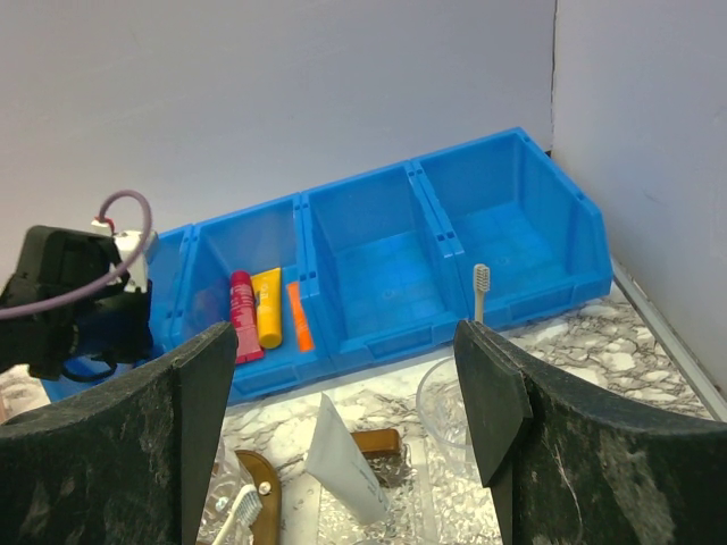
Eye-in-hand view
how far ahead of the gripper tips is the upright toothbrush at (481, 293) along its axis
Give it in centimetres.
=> Approx. 13.5 cm.
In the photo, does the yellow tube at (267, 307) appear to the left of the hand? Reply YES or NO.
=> YES
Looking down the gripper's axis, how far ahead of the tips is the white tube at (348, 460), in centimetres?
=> 1.3 cm along the approach axis.
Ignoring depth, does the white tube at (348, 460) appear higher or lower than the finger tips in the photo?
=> In the photo, the white tube at (348, 460) appears lower than the finger tips.
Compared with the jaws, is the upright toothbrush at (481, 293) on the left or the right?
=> Easy: right.
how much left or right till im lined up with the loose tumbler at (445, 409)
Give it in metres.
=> Close to 0.090 m to the right.
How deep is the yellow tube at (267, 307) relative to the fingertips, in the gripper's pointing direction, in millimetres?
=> 258 mm or so.
